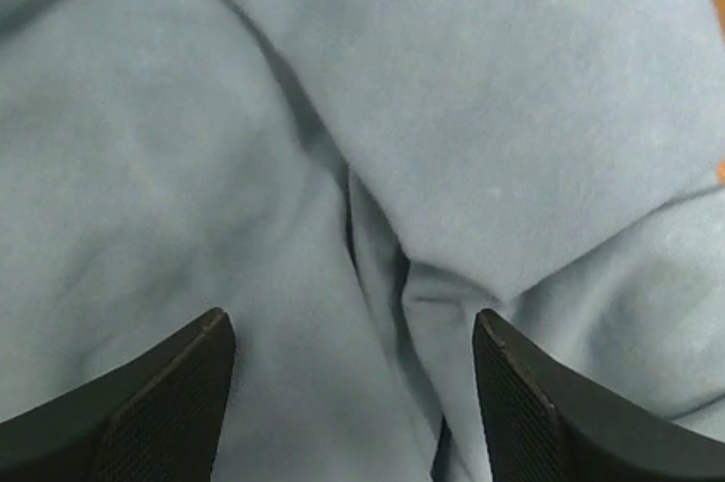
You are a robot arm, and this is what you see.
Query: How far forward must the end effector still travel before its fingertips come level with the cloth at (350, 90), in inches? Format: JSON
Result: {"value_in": 1.4}
